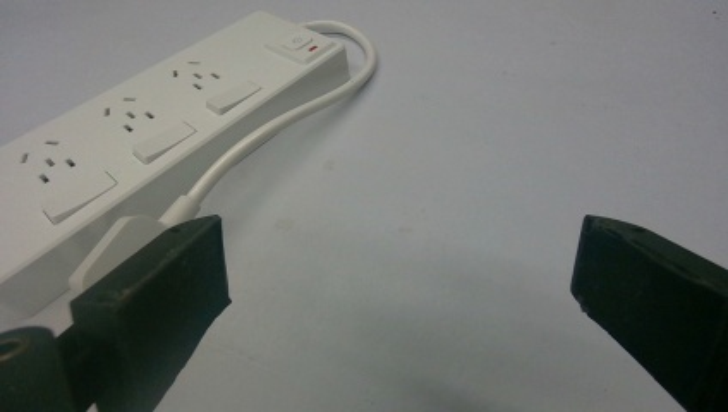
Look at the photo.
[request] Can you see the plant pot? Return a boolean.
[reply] false
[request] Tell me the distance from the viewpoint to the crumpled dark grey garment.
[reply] no crumpled dark grey garment in this image
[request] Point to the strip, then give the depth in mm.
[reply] x=162, y=121, 201 millimetres
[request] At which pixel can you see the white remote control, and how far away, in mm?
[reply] no white remote control visible
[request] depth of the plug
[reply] approximately 144 millimetres
